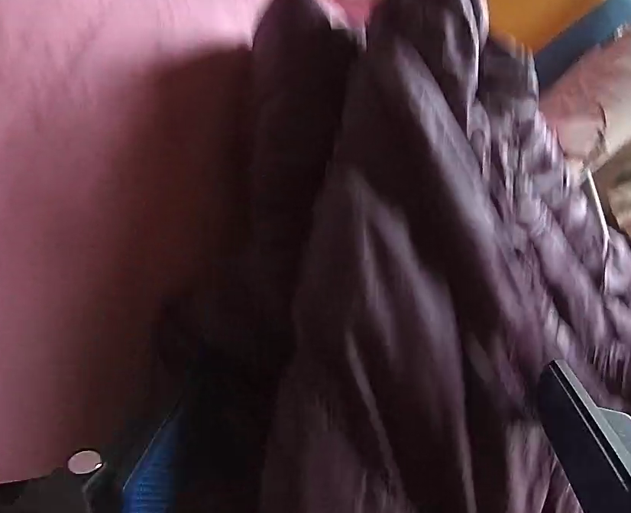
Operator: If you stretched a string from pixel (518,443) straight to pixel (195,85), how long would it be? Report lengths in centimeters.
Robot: Just about 15.6 centimeters.
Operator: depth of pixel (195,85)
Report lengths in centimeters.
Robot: It's roughly 16.3 centimeters from the lens.
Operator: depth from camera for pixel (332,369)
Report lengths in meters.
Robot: Somewhere near 0.100 meters.
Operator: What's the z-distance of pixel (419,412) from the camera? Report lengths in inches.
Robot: Maybe 3.9 inches.
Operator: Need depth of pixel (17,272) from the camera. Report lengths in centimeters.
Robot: 10.1 centimeters.
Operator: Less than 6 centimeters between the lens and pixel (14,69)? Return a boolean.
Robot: false
